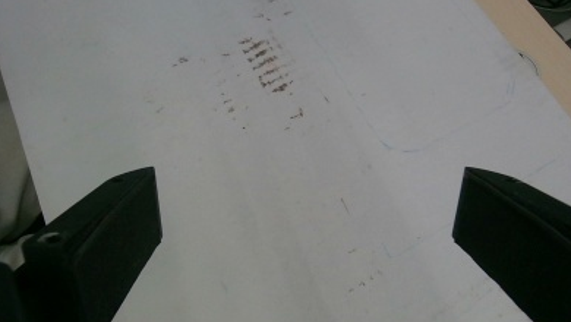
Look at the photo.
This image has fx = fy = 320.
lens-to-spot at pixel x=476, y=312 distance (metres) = 0.270
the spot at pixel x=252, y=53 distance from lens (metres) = 0.327
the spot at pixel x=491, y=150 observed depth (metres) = 0.319
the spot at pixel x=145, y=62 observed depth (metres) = 0.313
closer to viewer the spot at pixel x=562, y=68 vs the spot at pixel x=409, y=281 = spot at pixel x=409, y=281
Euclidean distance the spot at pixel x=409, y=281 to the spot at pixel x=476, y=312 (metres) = 0.061
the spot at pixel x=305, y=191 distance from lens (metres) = 0.287
